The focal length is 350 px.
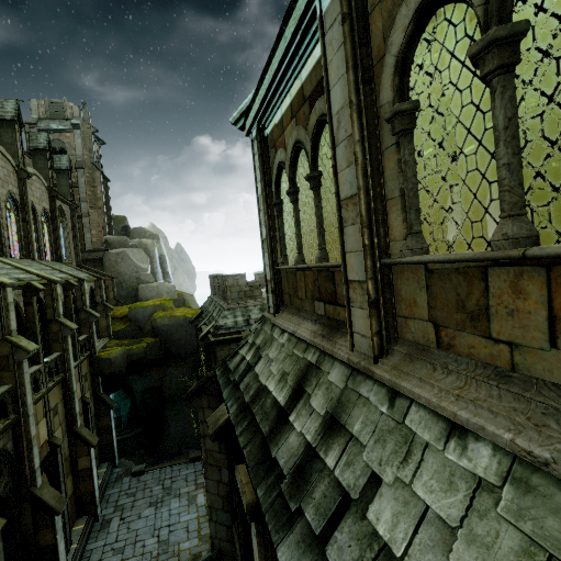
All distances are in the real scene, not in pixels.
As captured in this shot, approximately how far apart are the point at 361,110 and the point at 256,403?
4180 millimetres

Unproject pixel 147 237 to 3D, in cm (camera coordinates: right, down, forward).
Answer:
(-1836, -602, 4925)

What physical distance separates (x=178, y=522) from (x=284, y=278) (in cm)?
2011

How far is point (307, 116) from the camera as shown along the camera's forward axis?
476 cm

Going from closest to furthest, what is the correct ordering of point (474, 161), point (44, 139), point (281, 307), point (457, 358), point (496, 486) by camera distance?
point (496, 486) → point (457, 358) → point (281, 307) → point (474, 161) → point (44, 139)

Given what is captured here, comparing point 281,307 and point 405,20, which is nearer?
point 405,20

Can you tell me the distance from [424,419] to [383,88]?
2746 millimetres

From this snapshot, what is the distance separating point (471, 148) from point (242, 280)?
1634 centimetres

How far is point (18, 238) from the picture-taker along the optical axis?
2461 cm

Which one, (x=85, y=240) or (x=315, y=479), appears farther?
(x=85, y=240)

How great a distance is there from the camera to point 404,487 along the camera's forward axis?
239 centimetres

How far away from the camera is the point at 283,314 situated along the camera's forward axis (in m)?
6.74

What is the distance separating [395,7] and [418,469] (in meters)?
3.50

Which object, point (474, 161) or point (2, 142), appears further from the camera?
point (2, 142)

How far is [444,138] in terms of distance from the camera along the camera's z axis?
8.03 metres

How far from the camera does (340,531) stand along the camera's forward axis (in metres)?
2.63

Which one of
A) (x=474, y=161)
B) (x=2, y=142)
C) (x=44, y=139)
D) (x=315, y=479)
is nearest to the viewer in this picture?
(x=315, y=479)

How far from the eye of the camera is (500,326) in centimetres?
218

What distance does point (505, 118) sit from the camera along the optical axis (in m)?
1.98

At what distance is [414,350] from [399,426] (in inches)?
25.6

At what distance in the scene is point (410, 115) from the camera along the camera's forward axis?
2.81 m

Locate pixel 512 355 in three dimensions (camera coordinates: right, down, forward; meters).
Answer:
(1.42, 0.45, 2.12)

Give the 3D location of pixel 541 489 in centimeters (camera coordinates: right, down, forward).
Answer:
(126, 100, 168)
